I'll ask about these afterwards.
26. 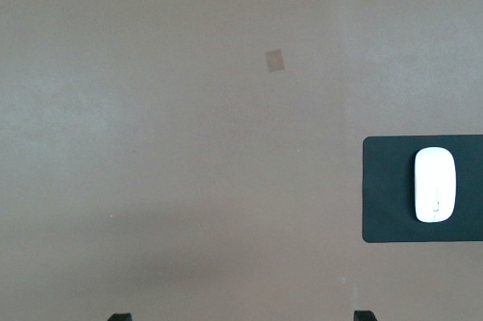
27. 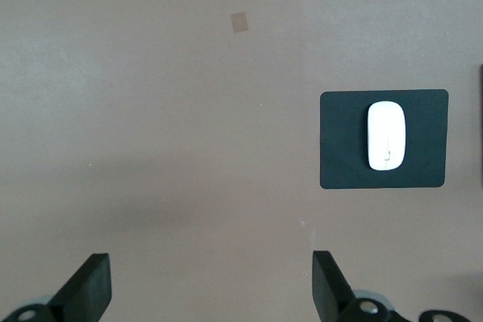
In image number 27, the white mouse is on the right.
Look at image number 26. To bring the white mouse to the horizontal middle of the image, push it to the left.
